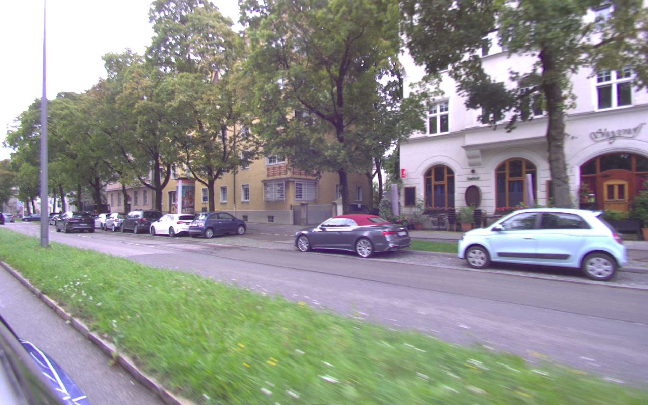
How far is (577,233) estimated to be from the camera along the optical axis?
750cm

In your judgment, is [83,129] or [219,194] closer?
[83,129]

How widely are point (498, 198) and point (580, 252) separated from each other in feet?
35.5

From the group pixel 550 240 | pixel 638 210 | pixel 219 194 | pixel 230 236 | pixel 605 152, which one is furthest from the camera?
pixel 219 194

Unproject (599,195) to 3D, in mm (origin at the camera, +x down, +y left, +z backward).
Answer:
(-233, -12398, -14872)

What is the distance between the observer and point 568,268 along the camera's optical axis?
772 centimetres

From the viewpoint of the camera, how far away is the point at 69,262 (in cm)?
721

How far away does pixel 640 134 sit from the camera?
13.9m

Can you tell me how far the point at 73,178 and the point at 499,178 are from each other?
1686 inches

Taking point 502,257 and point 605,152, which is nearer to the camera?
point 502,257

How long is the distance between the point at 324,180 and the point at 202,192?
14669 millimetres

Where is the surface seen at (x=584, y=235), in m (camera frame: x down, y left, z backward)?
(0.74, -5.90, -7.48)

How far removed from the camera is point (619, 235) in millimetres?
7166

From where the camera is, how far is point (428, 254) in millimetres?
11468

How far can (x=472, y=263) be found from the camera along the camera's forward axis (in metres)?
9.75

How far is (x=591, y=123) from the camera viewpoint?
1497 cm

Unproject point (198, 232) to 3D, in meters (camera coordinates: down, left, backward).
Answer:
(1.71, 6.75, -18.95)

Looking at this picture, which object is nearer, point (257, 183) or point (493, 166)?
point (493, 166)

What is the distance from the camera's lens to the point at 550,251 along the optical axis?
7.77 meters

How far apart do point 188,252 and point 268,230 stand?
450 inches

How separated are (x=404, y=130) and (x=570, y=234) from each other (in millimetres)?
6898

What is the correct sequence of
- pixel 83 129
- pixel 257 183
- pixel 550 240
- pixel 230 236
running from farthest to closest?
pixel 257 183 > pixel 83 129 > pixel 230 236 > pixel 550 240

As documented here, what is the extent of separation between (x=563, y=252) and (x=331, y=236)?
6.66m
